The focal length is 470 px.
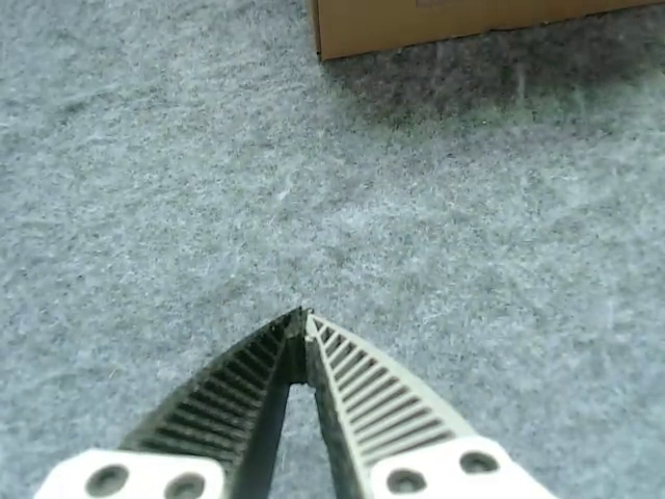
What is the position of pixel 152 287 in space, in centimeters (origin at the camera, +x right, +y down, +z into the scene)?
(-6.1, 1.3, 15.8)

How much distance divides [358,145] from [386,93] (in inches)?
0.92

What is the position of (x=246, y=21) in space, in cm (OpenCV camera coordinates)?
(-3.4, -8.9, 18.5)

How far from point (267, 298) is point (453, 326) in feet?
0.20

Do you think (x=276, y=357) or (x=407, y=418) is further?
(x=276, y=357)

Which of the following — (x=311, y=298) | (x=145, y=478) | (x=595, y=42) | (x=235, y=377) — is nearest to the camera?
(x=145, y=478)

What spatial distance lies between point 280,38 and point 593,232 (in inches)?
5.26

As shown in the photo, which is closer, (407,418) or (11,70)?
(407,418)

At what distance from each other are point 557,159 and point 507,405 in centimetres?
8.5

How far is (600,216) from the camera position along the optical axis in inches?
6.19

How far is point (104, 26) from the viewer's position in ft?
0.62

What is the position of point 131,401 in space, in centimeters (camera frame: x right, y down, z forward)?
(-6.4, 4.8, 14.9)

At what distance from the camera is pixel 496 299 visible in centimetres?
15.2

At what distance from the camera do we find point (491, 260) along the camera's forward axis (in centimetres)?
15.5

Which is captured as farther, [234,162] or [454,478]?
[234,162]

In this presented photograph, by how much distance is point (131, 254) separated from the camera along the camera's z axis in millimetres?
162

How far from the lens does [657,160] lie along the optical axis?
0.16 metres

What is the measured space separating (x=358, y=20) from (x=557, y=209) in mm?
93

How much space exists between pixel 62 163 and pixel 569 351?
0.610ft

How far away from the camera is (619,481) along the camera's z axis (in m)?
0.14

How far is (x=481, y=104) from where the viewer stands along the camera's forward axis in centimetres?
17.0

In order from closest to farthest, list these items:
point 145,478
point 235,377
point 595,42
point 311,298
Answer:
point 145,478, point 235,377, point 311,298, point 595,42

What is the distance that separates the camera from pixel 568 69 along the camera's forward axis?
0.566 ft
